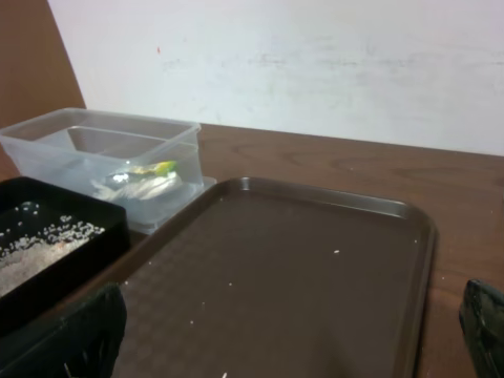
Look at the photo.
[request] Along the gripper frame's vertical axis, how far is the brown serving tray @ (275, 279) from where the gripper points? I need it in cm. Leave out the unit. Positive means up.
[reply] -15.3
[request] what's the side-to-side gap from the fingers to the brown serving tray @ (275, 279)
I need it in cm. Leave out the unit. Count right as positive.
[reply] -1.1
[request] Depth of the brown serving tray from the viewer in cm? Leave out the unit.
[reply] 33.8
